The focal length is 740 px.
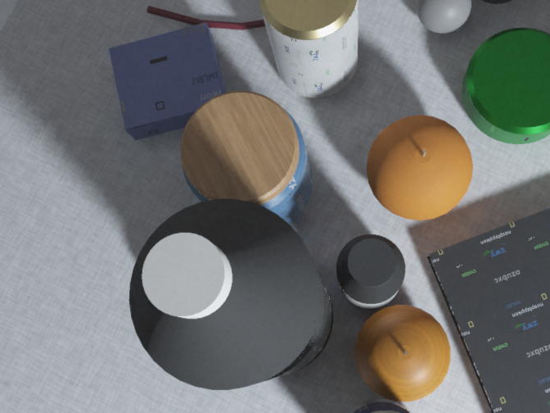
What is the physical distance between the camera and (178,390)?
564 millimetres

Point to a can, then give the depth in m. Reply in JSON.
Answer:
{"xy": [313, 43], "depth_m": 0.489}

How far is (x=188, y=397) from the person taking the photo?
56.2 cm

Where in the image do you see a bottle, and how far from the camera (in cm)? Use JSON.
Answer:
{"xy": [228, 297], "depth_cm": 27.8}

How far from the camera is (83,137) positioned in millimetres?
613

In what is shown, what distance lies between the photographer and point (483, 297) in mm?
536

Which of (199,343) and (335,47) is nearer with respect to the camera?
(199,343)

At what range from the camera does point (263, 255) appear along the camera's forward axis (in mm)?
307

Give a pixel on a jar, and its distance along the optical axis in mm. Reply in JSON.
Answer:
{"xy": [247, 154], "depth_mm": 478}

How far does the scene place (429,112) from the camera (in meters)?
0.585

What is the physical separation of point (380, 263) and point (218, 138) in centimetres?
13.3

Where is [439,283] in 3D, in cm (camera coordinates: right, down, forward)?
(12.6, 5.8, 55.7)

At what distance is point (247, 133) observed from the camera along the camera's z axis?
48.1cm

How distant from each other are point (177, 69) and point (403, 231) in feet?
0.718

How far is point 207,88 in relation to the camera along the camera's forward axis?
57.9 cm

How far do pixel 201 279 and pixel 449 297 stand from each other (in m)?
0.319

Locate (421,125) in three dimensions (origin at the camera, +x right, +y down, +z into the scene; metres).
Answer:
(0.104, -0.057, 0.516)

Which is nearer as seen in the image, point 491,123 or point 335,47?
point 335,47

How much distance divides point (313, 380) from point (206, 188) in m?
0.179

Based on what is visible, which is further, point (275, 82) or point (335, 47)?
point (275, 82)
